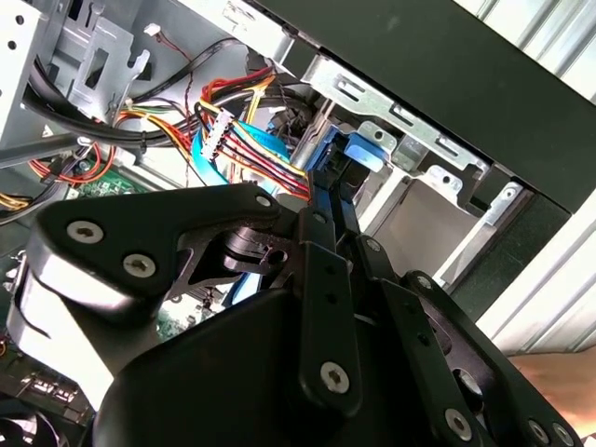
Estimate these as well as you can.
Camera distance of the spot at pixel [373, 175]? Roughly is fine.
~0.17 m
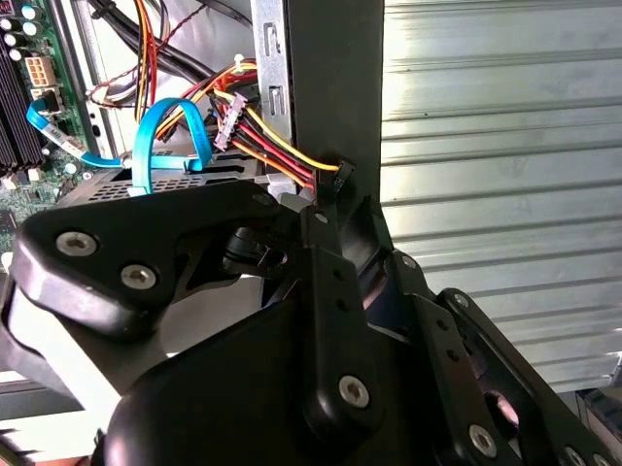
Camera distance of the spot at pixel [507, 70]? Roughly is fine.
~0.33 m
